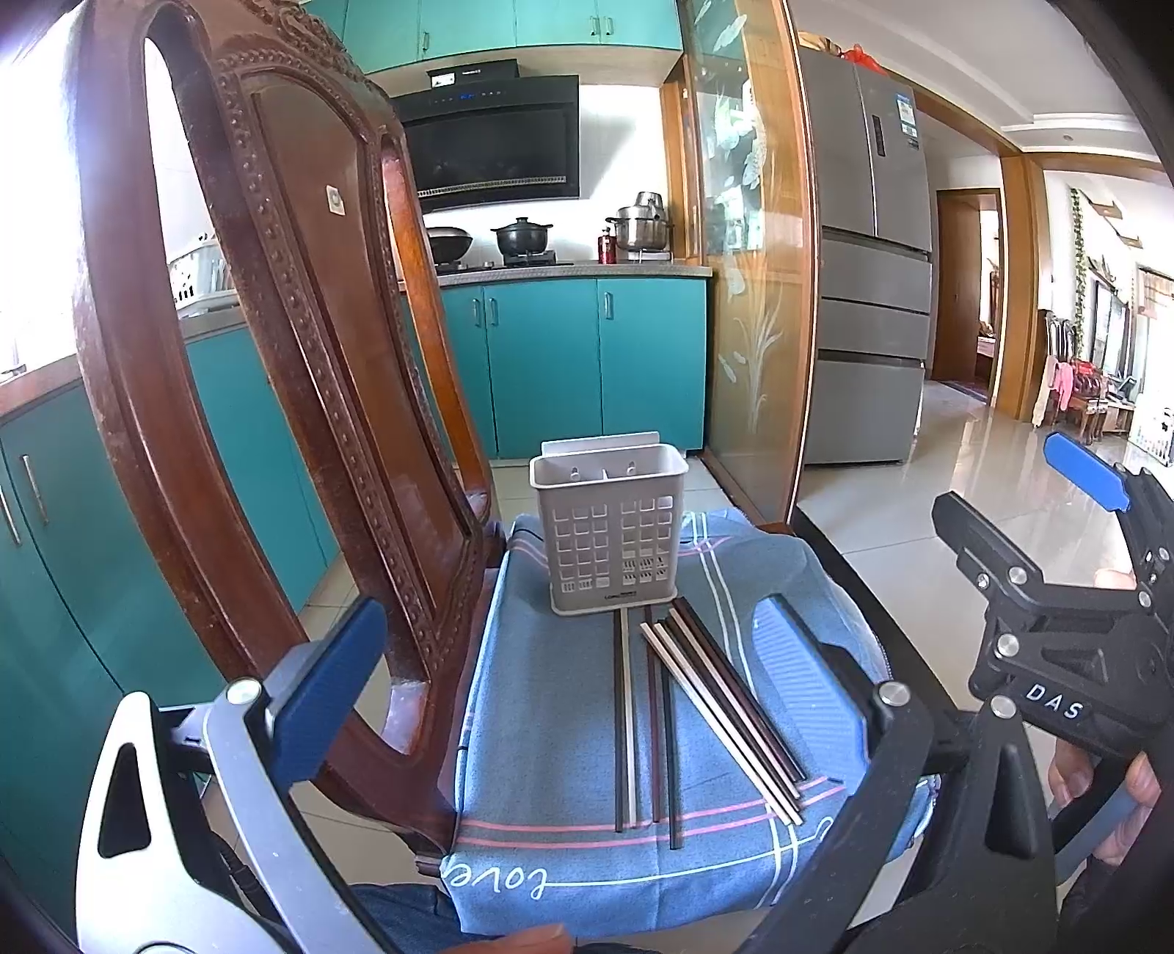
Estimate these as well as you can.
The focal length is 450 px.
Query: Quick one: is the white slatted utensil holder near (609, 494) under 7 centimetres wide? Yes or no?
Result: no
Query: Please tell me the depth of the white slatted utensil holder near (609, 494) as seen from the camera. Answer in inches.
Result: The camera is 16.1 inches from the white slatted utensil holder near (609, 494).
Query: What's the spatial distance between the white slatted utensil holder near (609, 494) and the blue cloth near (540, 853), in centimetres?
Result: Close to 30.7 centimetres.
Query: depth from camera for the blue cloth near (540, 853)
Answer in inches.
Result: I'd estimate 9.0 inches.
